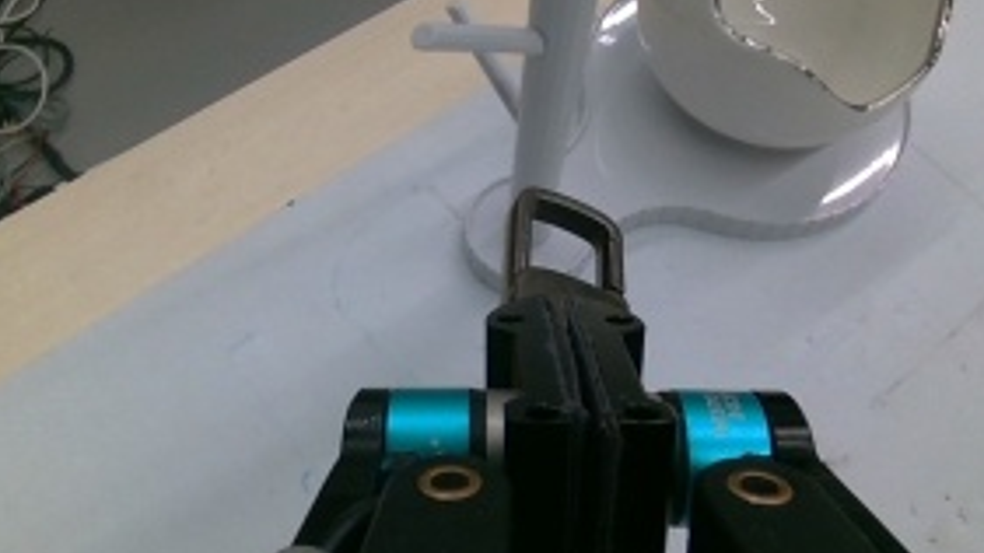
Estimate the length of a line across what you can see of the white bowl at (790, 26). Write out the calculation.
Physical span ≈ 13.3 cm
Opposite edges: (642, 26), (947, 26)
Span in pixels = 947 − 642 = 305 px
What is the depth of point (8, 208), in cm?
108.1
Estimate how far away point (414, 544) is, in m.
0.065
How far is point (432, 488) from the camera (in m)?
0.074
